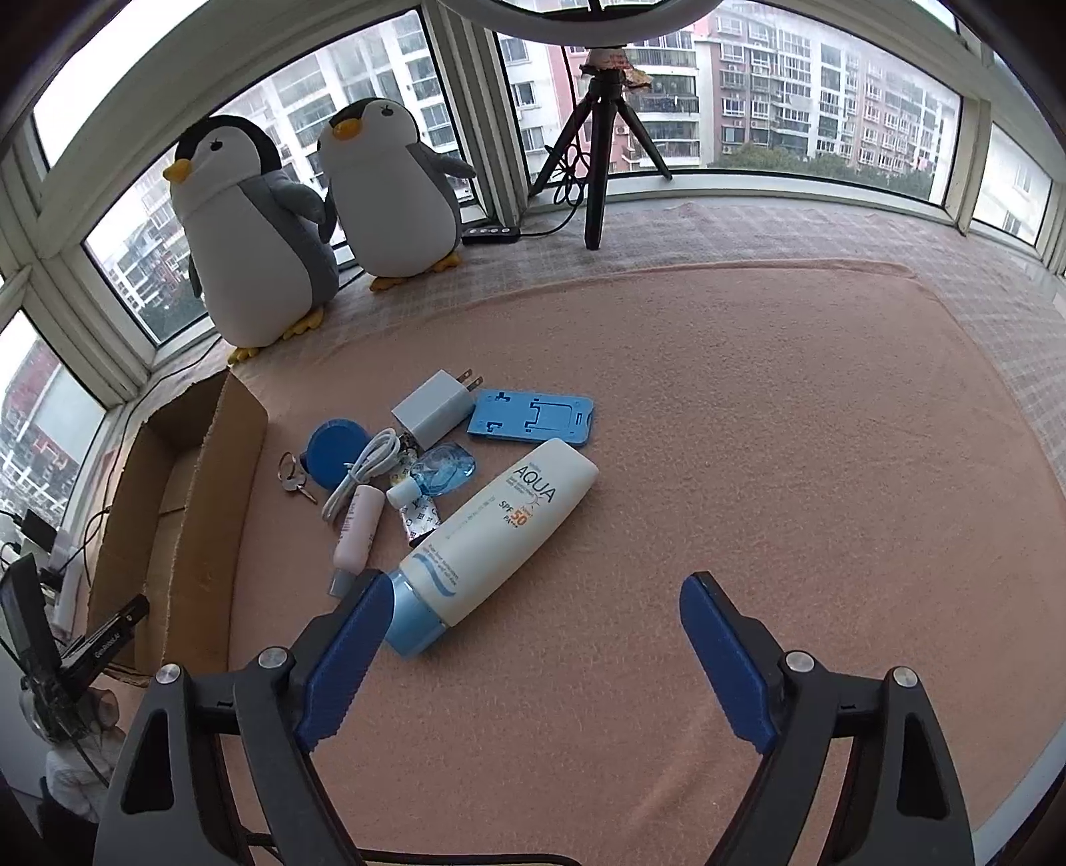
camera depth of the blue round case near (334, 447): 25.6 cm
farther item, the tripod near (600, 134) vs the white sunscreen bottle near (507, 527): The tripod
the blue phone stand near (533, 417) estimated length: 7.8 cm
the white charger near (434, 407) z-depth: 25.9 cm
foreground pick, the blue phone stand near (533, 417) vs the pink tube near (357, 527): The pink tube
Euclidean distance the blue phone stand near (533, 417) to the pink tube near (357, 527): 12.9 cm
